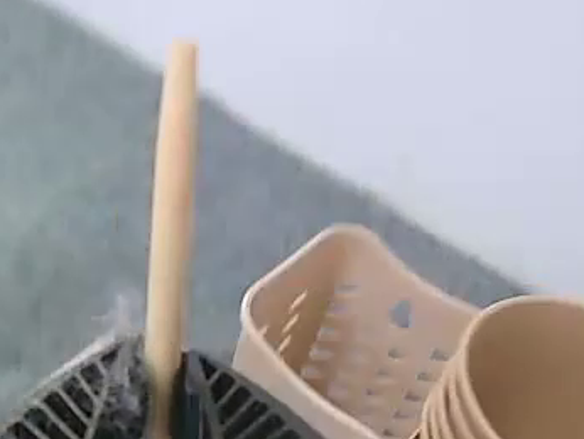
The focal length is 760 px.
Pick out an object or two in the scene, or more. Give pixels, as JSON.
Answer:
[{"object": "basket", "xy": [324, 319]}]

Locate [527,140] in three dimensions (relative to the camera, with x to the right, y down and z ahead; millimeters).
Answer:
(152, -51, 529)

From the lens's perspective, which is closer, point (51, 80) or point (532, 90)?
point (532, 90)

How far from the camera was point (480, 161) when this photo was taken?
1.809 feet

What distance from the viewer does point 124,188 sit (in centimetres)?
58.8

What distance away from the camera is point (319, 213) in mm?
588

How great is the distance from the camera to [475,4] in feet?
1.64

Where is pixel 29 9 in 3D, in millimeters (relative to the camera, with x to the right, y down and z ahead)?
(-256, -207, 730)

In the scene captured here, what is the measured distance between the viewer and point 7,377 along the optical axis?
444 millimetres

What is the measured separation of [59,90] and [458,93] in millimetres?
334

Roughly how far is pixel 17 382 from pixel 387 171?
0.31m

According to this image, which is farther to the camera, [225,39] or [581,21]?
[225,39]

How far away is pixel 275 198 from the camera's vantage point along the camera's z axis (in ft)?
1.92

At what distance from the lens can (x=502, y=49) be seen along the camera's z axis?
0.51 meters

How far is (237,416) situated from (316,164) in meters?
0.52

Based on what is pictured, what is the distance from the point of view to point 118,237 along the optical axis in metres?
0.55

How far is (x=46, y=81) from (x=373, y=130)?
0.29m
